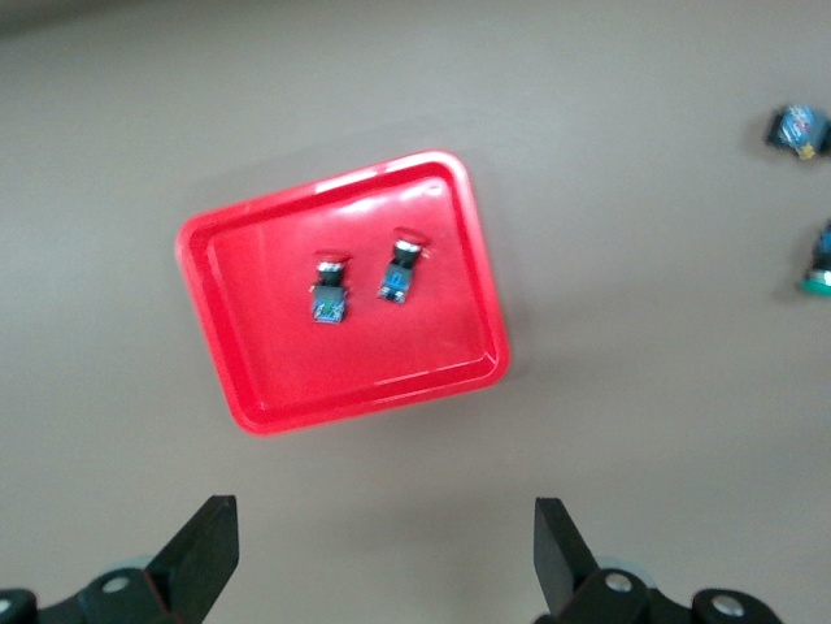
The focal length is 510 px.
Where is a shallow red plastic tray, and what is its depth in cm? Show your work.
Pixel: (292, 371)
Opposite edges: (204, 331), (488, 260)
Size in the image = √((488 - 204)² + (331 - 260)²) = 293 px
Actual size ≈ 33.1 cm
Distance from the camera = focal length · actual size / size in the image = 510 · 33.1 / 293 = 57.6 cm
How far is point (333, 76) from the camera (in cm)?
53.7
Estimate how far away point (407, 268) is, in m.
0.556
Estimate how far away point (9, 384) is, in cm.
63.8
